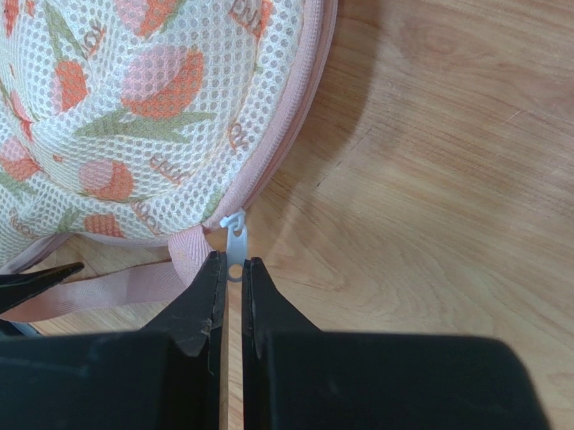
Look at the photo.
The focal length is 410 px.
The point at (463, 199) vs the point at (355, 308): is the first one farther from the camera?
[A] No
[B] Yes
[A]
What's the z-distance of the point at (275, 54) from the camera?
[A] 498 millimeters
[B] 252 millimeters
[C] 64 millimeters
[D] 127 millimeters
[D]
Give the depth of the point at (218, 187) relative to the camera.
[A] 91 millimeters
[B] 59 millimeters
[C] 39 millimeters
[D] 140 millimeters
[D]
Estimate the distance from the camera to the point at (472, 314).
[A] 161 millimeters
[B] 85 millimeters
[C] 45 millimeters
[A]
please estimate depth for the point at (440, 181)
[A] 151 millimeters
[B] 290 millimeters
[A]
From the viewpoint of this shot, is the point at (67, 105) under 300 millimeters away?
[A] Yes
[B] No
[A]
